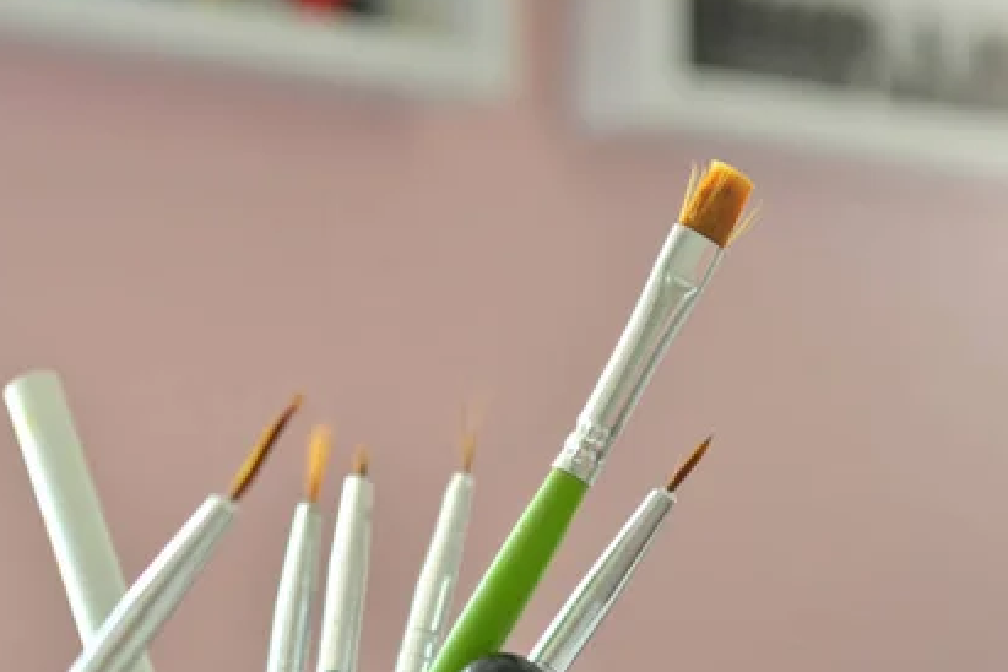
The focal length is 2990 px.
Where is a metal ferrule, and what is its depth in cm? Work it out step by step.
Location: (641, 349)
Endpoints: (572, 474), (700, 236)
Size in pixels = sqrt((700 - 572)^2 + (474 - 236)^2) = 270 px
Physical size: about 4.0 cm
Depth = focal length * physical size / size in pixels = 2990 * 4.0 / 270 = 44.3 cm
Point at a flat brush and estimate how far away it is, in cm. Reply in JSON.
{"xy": [592, 432], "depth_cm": 43.5}
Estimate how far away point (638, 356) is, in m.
0.441
